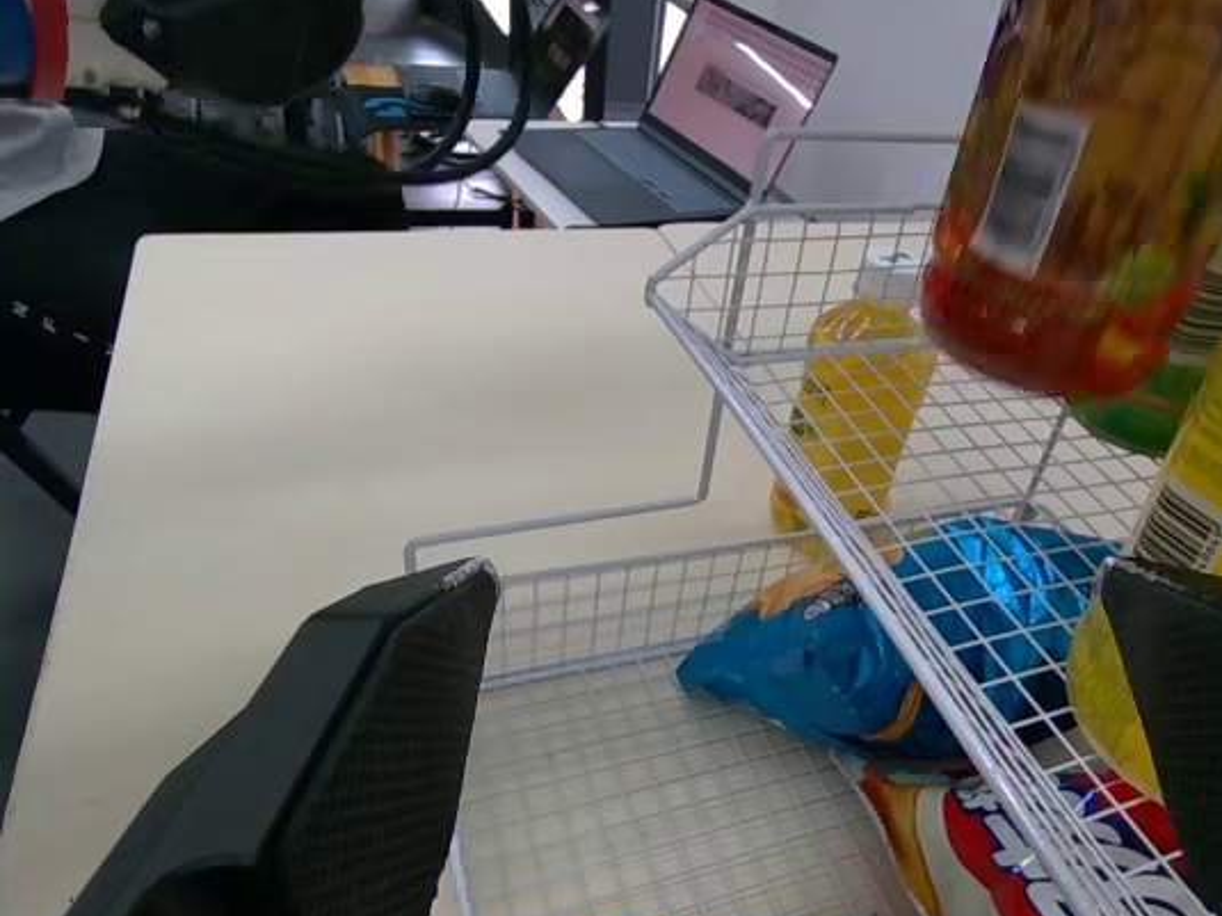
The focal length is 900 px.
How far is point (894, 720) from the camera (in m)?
0.29
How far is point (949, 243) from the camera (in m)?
0.22
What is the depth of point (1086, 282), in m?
0.20
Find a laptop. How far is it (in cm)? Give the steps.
Position in the image: (738, 78)
Endpoints: (583, 208), (797, 37)
Size in the image = sqrt((797 - 583)^2 + (208 - 37)^2) = 274 px
True size ≈ 34.8 cm
Depth = focal length * true size / size in the image = 900 * 34.8 / 274 = 114.3 cm
